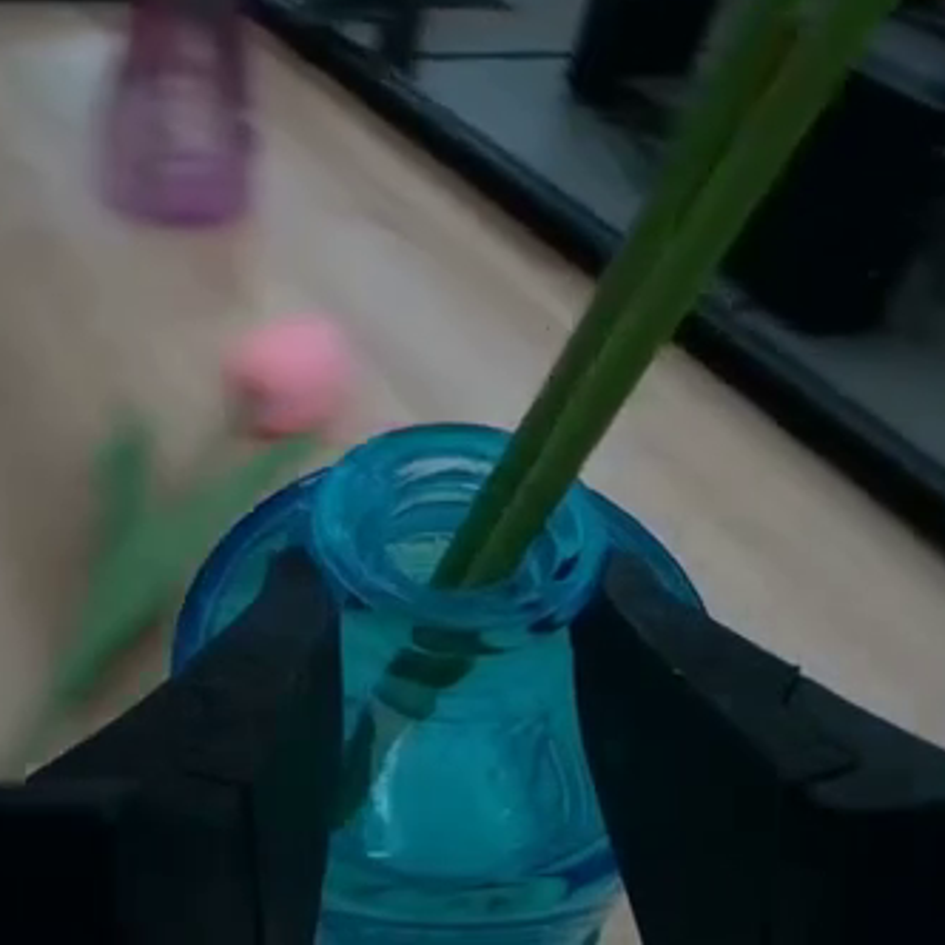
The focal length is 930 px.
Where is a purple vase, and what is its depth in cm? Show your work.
Pixel: (180, 135)
Edges: (118, 74), (243, 74)
Apparent size = 243 − 118 = 125 px
Real size ≈ 4.8 cm
Distance from the camera = focal length × real size / apparent size = 930 × 4.8 / 125 = 35.7 cm
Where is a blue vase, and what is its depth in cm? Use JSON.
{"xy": [471, 861], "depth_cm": 9.2}
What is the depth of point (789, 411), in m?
0.353
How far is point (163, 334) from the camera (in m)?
0.329
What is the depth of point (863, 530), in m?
0.318
